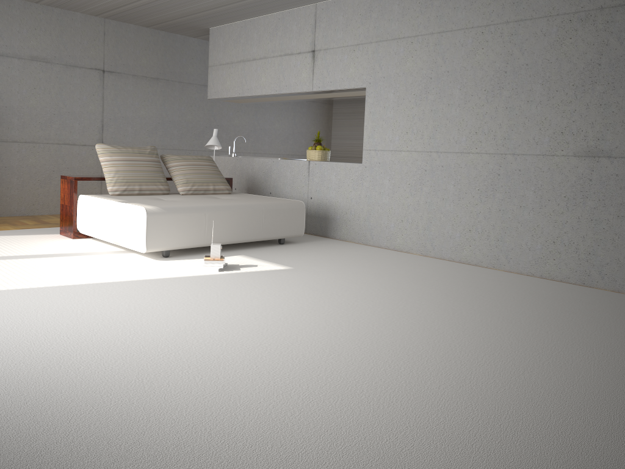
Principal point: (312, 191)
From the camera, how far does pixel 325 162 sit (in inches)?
285

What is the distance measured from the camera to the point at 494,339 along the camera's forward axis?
3315 mm

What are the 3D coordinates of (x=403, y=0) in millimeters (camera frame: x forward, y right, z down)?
(6305, 1066, -2231)

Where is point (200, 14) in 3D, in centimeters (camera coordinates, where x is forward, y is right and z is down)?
(816, -169, -268)

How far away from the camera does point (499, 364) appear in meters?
2.91

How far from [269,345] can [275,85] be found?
215 inches

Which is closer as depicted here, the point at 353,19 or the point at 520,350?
the point at 520,350

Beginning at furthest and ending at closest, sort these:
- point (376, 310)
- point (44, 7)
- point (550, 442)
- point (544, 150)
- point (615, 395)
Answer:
point (44, 7) > point (544, 150) > point (376, 310) > point (615, 395) > point (550, 442)

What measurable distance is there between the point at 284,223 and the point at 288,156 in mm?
5504

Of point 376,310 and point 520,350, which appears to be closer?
point 520,350

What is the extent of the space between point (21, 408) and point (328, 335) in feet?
5.45

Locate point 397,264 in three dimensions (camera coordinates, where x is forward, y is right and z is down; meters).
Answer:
(5.57, 0.88, 0.76)

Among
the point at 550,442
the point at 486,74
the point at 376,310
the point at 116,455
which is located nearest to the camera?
the point at 116,455

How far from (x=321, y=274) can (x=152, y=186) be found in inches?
106

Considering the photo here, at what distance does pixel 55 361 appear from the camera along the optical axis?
2688 mm

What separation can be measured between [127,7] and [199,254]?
14.4 ft

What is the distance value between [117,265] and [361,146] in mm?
7865

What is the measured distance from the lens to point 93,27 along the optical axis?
857cm

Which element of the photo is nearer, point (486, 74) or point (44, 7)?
point (486, 74)

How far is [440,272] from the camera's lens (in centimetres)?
526

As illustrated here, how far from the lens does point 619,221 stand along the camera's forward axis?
15.6 ft

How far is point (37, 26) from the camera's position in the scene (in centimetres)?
799

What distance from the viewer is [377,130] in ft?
21.7
